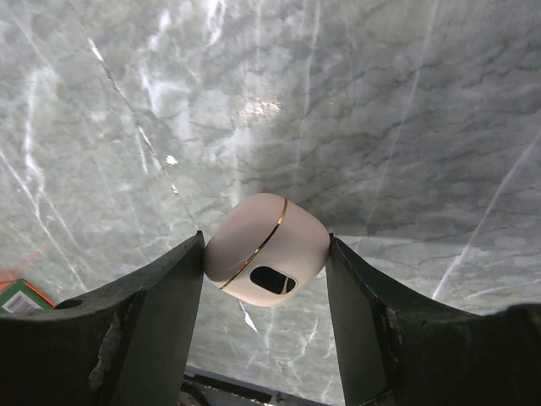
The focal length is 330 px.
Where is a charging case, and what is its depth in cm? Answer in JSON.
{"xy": [267, 249], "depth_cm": 12.7}
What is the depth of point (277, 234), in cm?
12.6
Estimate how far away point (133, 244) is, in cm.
23.6
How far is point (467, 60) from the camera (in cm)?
9.5
